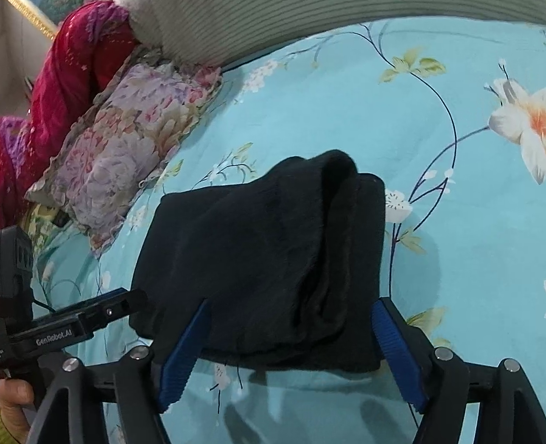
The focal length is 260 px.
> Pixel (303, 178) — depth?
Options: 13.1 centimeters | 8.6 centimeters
13.1 centimeters
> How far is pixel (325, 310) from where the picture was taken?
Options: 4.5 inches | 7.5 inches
4.5 inches
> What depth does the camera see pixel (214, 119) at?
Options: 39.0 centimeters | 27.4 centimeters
39.0 centimeters
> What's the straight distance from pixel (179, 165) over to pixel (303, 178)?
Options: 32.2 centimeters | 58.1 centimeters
32.2 centimeters
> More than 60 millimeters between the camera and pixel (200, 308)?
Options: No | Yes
Yes
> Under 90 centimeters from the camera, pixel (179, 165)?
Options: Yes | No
Yes
